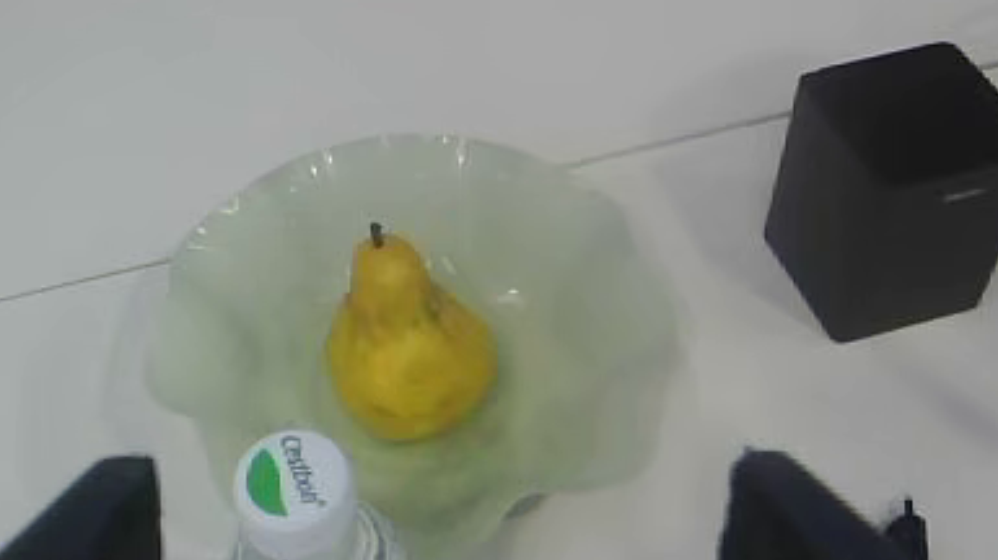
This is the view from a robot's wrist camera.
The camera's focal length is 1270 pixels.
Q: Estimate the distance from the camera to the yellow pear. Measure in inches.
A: Roughly 20.2 in
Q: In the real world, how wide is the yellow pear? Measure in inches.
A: Roughly 2.8 in
